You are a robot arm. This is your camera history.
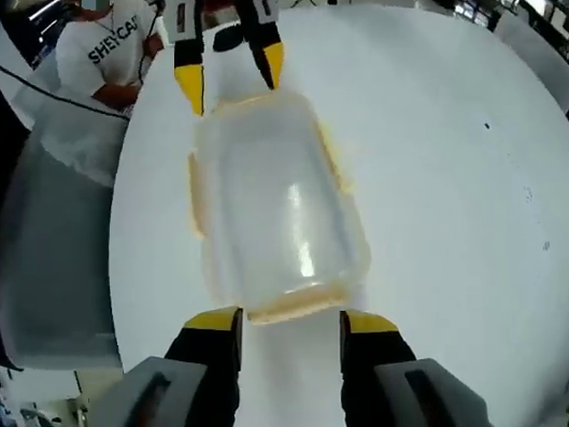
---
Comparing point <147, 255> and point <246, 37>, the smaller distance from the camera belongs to point <246, 37>.
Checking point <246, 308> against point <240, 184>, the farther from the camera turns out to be point <240, 184>.
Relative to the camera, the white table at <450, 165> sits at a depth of 21.4 cm.
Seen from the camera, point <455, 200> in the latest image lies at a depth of 20.0 cm.
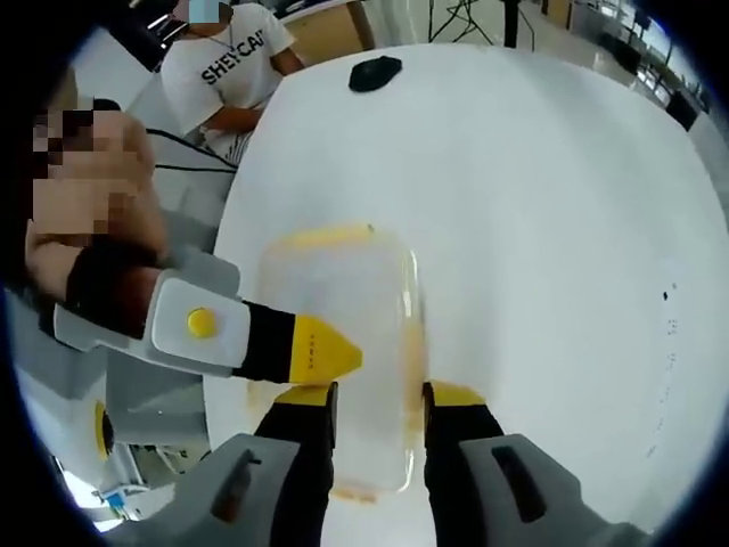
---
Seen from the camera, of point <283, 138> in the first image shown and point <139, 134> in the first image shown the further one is point <139, 134> in the first image shown.
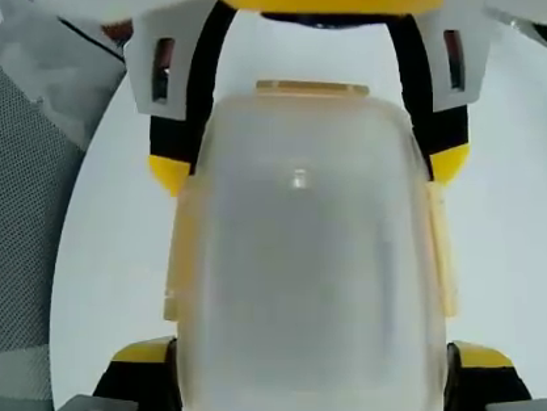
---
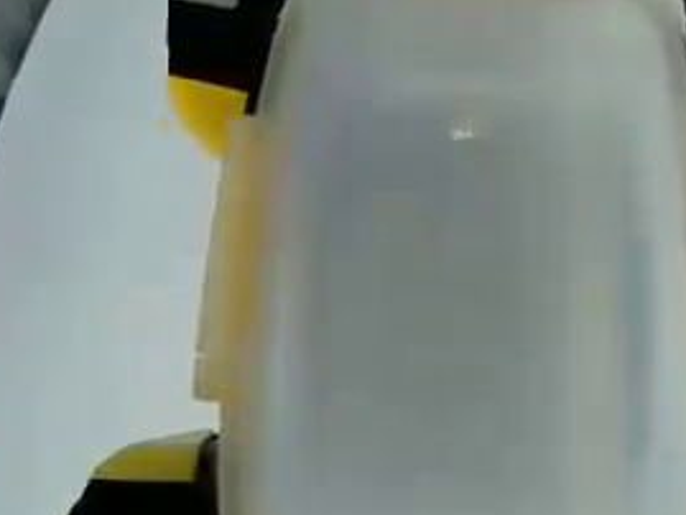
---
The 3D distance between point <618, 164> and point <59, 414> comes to 23.4 cm.
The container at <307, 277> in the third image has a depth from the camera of 17.3 cm.
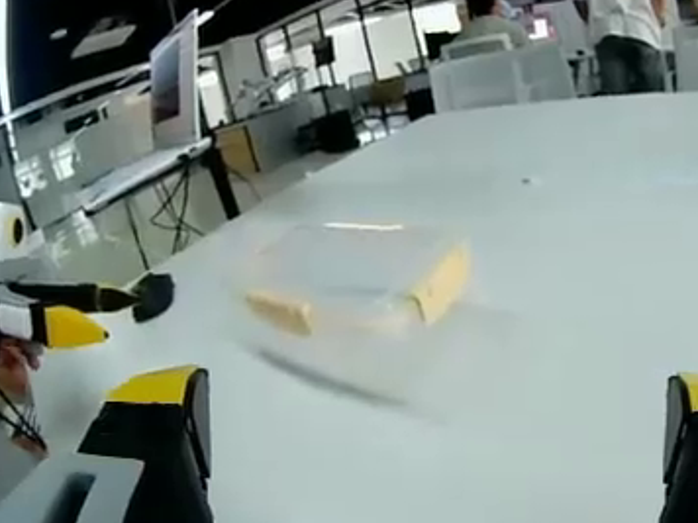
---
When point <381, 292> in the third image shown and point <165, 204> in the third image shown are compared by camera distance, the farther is point <165, 204> in the third image shown.
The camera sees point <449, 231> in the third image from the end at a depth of 17.2 cm.
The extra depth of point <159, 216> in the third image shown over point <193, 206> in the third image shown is 5.2 cm.
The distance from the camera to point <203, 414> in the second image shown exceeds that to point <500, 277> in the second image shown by 6.1 cm.
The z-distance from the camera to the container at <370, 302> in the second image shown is 20.6 cm.
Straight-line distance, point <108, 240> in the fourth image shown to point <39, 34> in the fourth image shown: 14.4 cm.
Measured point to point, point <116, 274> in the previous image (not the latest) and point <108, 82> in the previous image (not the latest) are 9.0 cm apart.
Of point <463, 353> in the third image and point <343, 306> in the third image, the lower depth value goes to point <463, 353> in the third image.
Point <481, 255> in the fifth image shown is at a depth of 36.9 cm.
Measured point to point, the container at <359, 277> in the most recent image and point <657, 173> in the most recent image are 39.8 cm apart.
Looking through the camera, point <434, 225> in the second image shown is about 20.7 cm away.
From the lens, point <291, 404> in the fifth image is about 27.6 cm away.
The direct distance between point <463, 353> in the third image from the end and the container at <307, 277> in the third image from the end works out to 10.7 cm.
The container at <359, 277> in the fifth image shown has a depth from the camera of 25.1 cm.
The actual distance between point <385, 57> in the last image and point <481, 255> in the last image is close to 568.3 cm.
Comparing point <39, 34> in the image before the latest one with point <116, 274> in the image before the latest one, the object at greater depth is point <39, 34> in the image before the latest one.
